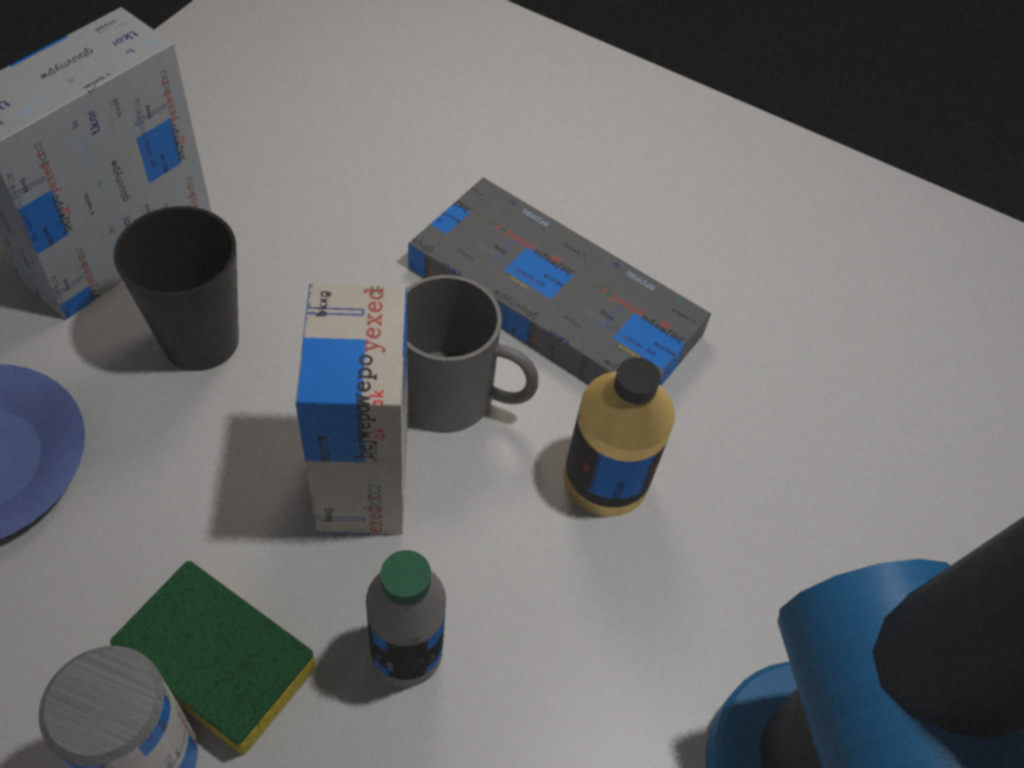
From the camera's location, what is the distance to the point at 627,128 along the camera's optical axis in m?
1.047

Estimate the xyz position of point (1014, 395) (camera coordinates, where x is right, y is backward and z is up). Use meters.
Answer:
(0.433, -0.895, -0.010)

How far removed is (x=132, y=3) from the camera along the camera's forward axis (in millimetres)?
2181

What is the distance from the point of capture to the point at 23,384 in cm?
80.6

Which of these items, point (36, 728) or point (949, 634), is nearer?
point (949, 634)

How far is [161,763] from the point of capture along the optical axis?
603mm

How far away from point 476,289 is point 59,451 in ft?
1.101

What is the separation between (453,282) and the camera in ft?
2.601

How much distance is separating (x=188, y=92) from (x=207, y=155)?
9.2 centimetres

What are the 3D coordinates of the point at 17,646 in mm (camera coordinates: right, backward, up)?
(-336, -704, -178)

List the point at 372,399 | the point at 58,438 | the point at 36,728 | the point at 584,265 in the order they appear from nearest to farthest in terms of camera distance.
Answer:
the point at 372,399, the point at 36,728, the point at 58,438, the point at 584,265

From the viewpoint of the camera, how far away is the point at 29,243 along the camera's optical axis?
0.786m

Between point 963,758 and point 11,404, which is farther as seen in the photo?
point 11,404

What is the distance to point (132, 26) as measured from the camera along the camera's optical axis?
783 millimetres

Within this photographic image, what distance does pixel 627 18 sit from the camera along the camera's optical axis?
2288mm

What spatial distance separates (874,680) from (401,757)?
12.51 inches

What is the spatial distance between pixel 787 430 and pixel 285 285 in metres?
0.443
